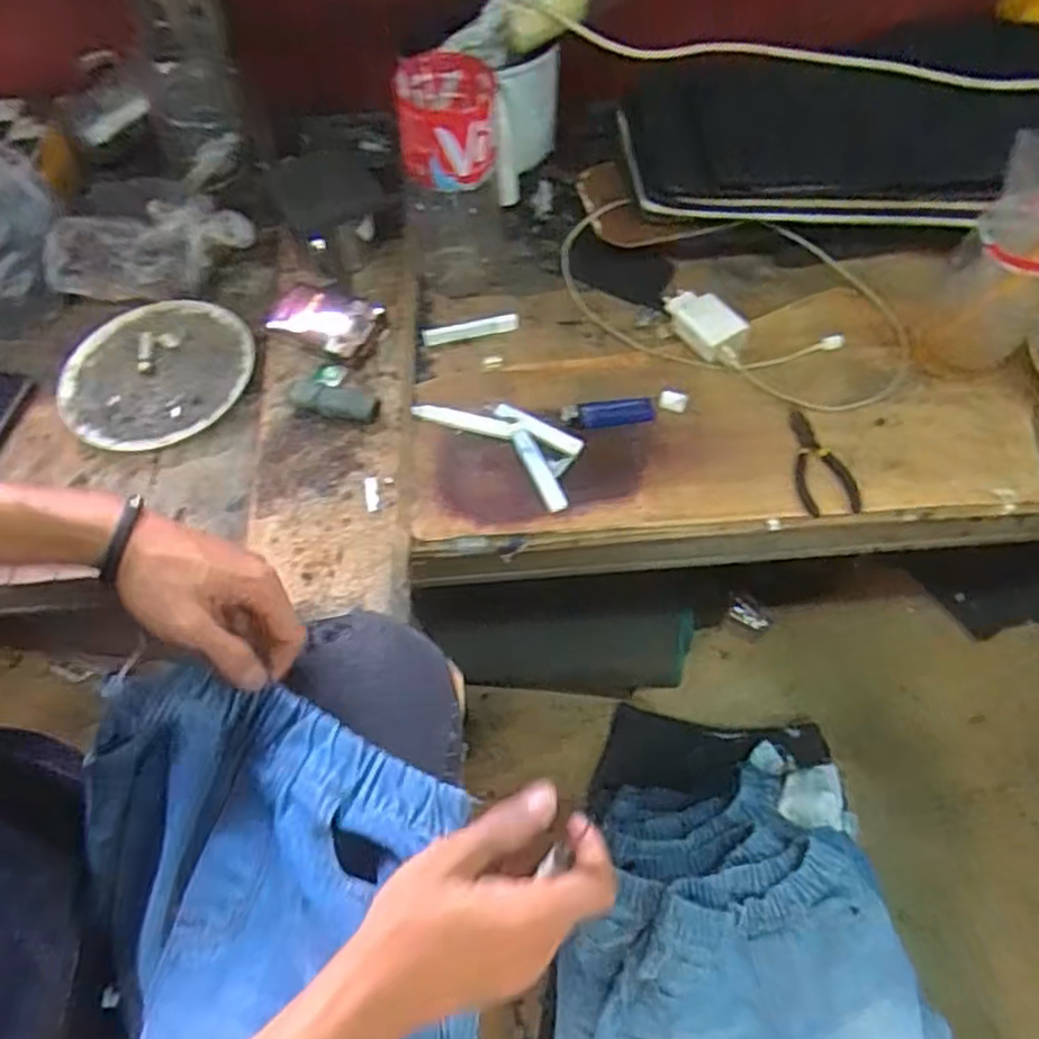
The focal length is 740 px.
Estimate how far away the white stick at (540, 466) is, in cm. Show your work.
Edge pixels: (517, 429), (561, 512)
Actual size across the line of sight ≈ 8.0 cm
Size in the image = √((561 − 517)² + (512 − 429)²) = 94 px
Distance from the camera = focal length × actual size ÷ size in the image = 740 × 8.0 ÷ 94 = 63.0 cm
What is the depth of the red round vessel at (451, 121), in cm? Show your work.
Edge pixels: (444, 51), (444, 192)
Actual size across the line of sight ≈ 12.2 cm
Size in the image = 192 − 51 = 141 px
Distance from the camera = focal length × actual size ÷ size in the image = 740 × 12.2 ÷ 141 = 64.0 cm
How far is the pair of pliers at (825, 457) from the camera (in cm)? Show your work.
Edge pixels: (791, 410), (858, 513)
Actual size across the line of sight ≈ 10.7 cm
Size in the image = √((858 − 791)² + (513 − 410)²) = 123 px
Distance from the camera = focal length × actual size ÷ size in the image = 740 × 10.7 ÷ 123 = 64.4 cm
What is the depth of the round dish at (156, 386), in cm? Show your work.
Edge pixels: (59, 374), (253, 374)
Actual size across the line of sight ≈ 18.0 cm
Size in the image = 253 − 59 = 194 px
Distance from the camera = focal length × actual size ÷ size in the image = 740 × 18.0 ÷ 194 = 68.7 cm
